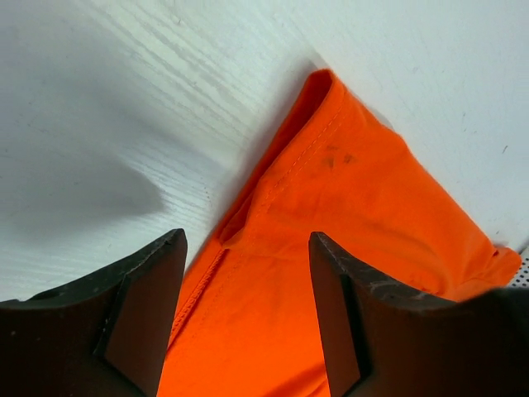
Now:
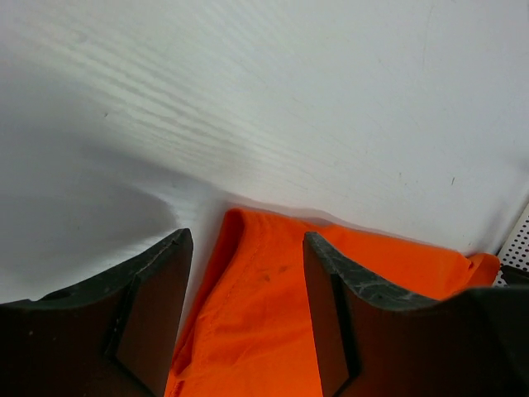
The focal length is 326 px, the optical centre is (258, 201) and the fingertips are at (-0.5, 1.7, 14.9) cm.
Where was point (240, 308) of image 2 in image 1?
[298, 191]
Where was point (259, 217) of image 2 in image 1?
[344, 89]
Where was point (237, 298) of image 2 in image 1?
[299, 174]
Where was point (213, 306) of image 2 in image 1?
[279, 170]
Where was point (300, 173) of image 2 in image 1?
[382, 64]
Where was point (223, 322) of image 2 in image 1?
[280, 197]
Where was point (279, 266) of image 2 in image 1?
[346, 153]
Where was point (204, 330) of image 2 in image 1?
[262, 199]
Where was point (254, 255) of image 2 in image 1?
[327, 127]
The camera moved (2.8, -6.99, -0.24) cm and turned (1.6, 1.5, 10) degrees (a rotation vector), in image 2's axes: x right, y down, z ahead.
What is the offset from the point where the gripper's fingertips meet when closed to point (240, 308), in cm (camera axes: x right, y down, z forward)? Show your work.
Same point in image 1: (298, 191)
Lens distortion: small
Without the rotation = (298, 191) rotated by (-1.6, -1.5, -10) degrees = (288, 194)
Shift in y = 194 − 308 = -114 px
Pixels from centre = 194 − 201 = -7 px
Depth = (focal length × move down − pixels from centre × move ahead) / shift = (326 × (-6.99) − (-7) × (-0.24)) / (-114) = (-2278.74 − 1.68) / (-114) = -2280.42 / (-114) = 20.0 cm
Right of the camera = (x − centre x) × depth / focal length = (240 − 258) × 20.0 / 326 = -1.1 cm
Down from the camera = (y − centre y) × depth / focal length = (308 − 201) × 20.0 / 326 = 6.6 cm
From the fingertips = (right, down, depth) − fingertips = (-1.1, 6.6, 20.0) − (-0.5, 1.7, 14.9) = (-0.6, 4.9, 5.1) cm
Is that point where the fingertips would close? no
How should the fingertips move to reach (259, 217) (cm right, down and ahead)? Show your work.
Same point in image 1: (344, 89)
Lens distortion: small
Without the rotation = (344, 89) rotated by (-1.6, -1.5, -10) degrees = (315, 87)
Shift in y = 87 − 217 = -130 px
Pixels from centre = 87 − 201 = -114 px
Depth = (focal length × move down − pixels from centre × move ahead) / shift = (326 × (-6.99) − (-114) × (-0.24)) / (-130) = (-2278.74 − 27.36) / (-130) = -2306.1 / (-130) = 17.7 cm
Right of the camera = (x − centre x) × depth / focal length = (259 − 258) × 17.7 / 326 = 0.1 cm
Down from the camera = (y − centre y) × depth / focal length = (217 − 201) × 17.7 / 326 = 0.9 cm
From the fingertips = (right, down, depth) − fingertips = (0.1, 0.9, 17.7) − (-0.5, 1.7, 14.9) = (0.6, -0.8, 2.8) cm
Is that point where the fingertips would close? no
